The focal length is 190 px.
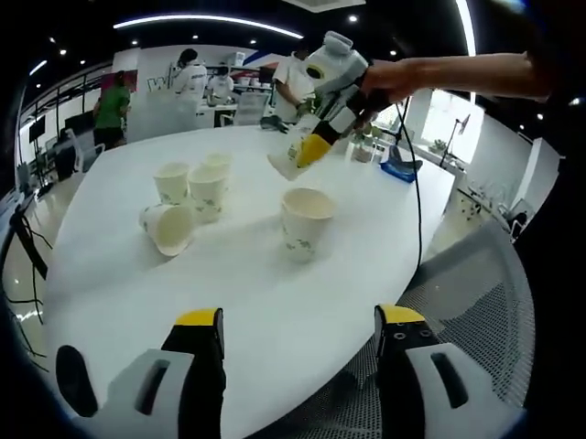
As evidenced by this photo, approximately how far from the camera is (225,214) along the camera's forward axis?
0.35 meters

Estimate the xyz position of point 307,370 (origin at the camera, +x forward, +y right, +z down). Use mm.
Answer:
(154, 10, 160)

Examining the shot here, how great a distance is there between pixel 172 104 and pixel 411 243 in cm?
125.7

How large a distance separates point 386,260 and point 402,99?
27.4 cm

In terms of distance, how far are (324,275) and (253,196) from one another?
0.787ft

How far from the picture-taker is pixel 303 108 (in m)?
0.80

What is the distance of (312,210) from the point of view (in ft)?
0.87

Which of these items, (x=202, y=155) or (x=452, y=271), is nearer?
(x=452, y=271)

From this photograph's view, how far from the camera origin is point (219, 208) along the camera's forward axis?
1.035 ft

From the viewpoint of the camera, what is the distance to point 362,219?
0.42 m

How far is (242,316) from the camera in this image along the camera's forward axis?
19.6 centimetres

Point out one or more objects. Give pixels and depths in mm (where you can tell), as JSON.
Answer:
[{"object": "tipped cup", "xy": [172, 227], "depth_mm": 237}, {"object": "mesh chair", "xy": [459, 292]}, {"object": "round white table", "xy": [238, 273], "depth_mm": 246}]

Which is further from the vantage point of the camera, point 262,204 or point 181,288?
point 262,204

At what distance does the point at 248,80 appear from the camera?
4.30 metres

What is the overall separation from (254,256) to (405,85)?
34.3 cm

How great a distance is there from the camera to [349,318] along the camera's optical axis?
0.705ft

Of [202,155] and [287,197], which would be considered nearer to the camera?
[287,197]

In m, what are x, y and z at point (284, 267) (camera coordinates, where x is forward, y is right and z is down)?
(0.270, -0.019, 0.072)
